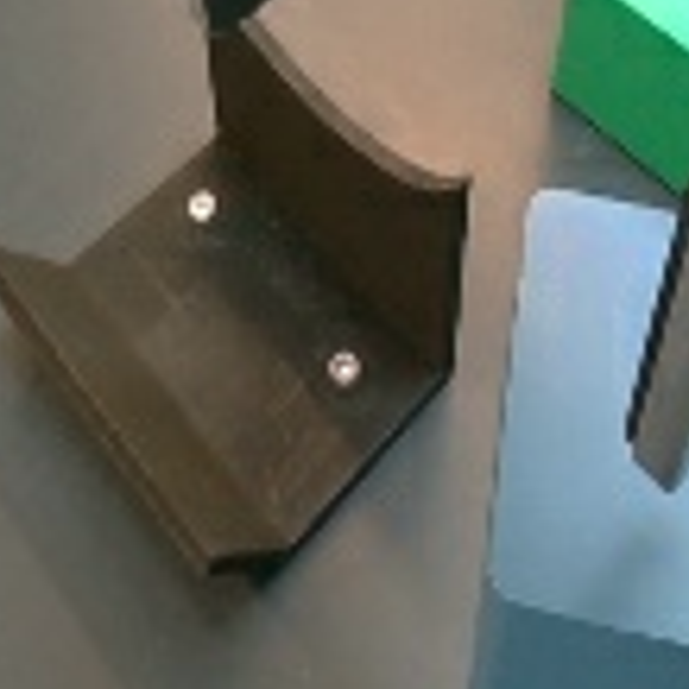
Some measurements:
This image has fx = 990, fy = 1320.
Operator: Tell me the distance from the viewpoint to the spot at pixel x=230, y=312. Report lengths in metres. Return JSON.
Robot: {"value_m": 0.348}
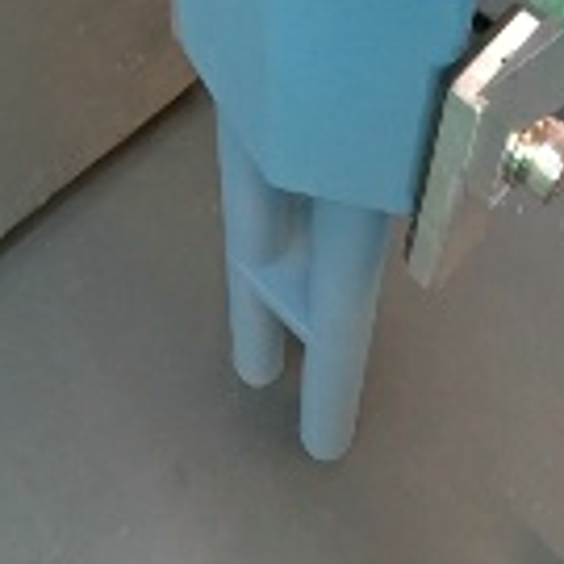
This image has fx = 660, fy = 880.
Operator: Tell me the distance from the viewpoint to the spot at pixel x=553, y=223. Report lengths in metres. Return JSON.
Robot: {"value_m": 0.267}
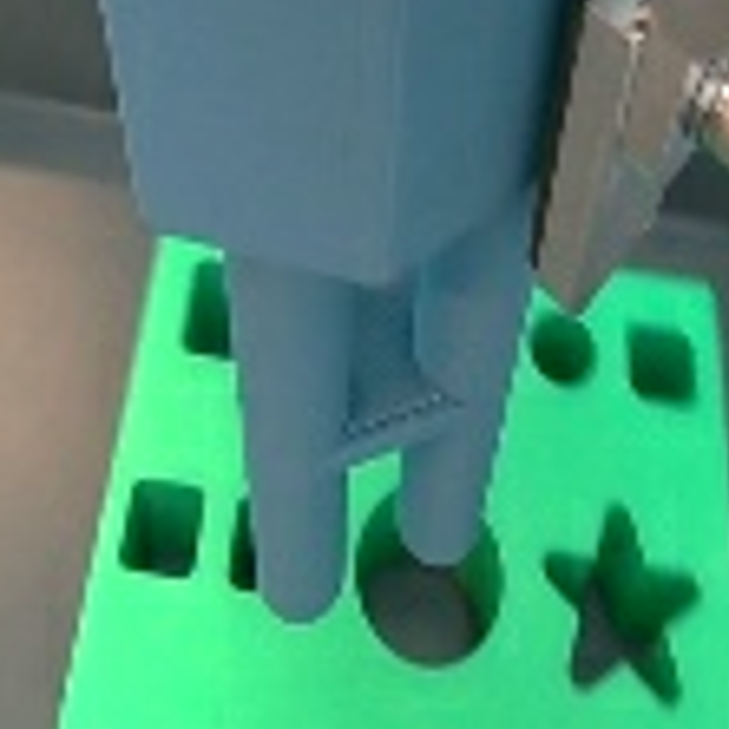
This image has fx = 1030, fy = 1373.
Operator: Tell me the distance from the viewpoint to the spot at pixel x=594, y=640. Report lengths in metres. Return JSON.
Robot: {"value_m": 0.414}
